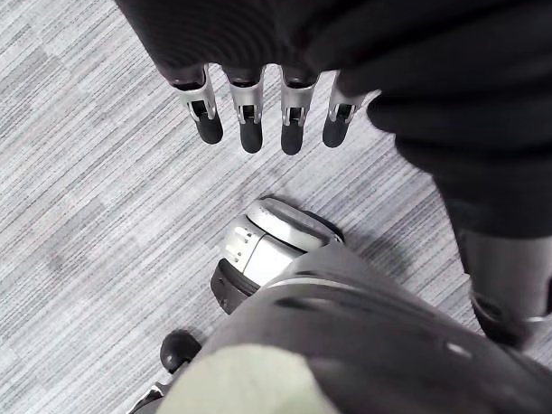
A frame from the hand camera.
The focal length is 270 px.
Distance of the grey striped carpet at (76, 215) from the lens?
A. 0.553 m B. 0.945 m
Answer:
A
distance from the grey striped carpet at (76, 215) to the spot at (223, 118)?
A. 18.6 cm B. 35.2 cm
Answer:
B
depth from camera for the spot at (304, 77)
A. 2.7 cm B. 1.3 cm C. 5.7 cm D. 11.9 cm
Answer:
D
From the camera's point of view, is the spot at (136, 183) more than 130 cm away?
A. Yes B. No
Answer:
B
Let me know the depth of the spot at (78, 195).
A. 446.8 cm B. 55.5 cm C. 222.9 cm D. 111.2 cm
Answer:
B
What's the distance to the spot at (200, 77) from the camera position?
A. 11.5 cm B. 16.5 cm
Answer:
A
